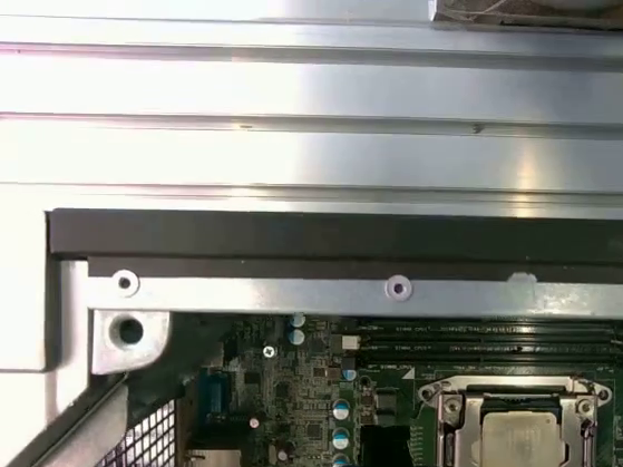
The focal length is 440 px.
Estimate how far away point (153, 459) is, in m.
0.170
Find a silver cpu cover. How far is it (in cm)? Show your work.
Position in the image: (526, 428)
Edges: (438, 438), (595, 442)
Span in the image = √((595 - 438)² + (442 - 438)²) = 157 px
True span ≈ 8.2 cm
Distance = focal length · true span / span in the image = 440 · 8.2 / 157 = 23.0 cm
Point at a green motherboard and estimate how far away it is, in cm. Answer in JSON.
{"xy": [293, 389], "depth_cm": 22.9}
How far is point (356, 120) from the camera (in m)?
0.254
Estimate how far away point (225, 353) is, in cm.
20.8
